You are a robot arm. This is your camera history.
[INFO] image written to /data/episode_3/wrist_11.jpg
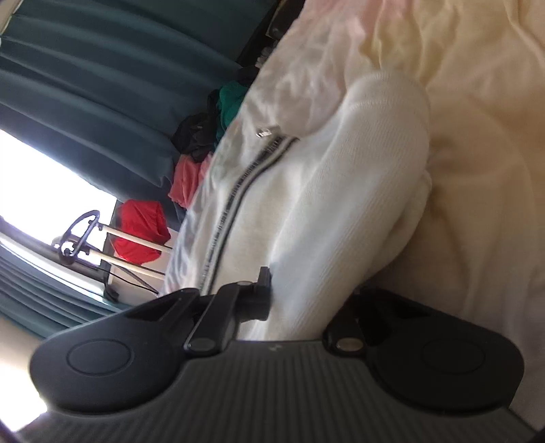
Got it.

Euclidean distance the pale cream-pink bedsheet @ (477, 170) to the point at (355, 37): 209 mm
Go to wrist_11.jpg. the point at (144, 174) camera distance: 1241 mm
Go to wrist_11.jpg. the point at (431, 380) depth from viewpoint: 38 mm
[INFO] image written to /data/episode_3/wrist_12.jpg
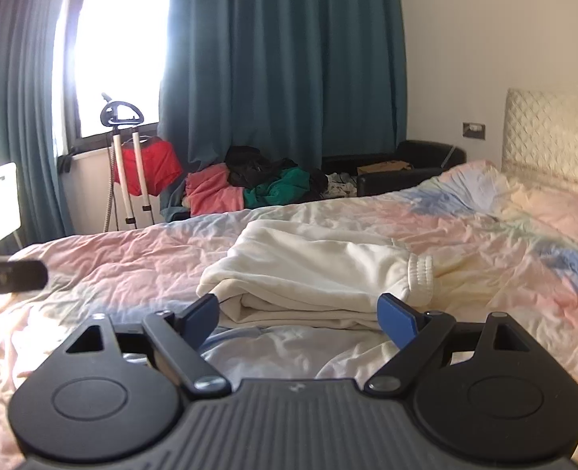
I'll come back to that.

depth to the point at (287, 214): 826 mm
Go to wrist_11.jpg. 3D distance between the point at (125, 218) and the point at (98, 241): 643 mm
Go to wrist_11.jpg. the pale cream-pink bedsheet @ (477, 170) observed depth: 91 mm
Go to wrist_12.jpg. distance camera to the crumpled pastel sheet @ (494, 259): 535 mm
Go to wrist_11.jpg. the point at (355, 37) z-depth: 216 mm
